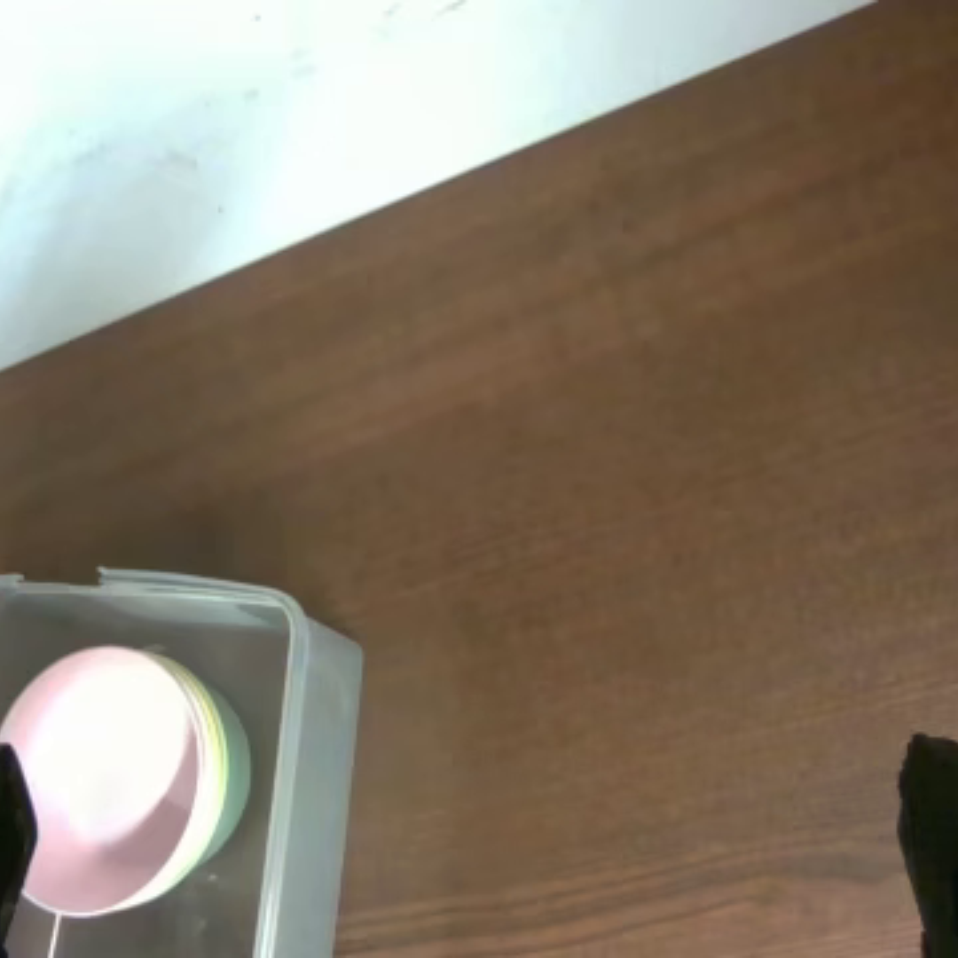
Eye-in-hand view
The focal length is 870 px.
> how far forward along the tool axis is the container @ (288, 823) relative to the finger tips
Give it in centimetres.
19.2 centimetres
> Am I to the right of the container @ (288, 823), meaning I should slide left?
yes
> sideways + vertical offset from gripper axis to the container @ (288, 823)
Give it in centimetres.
6.6 centimetres left / 20.8 centimetres down
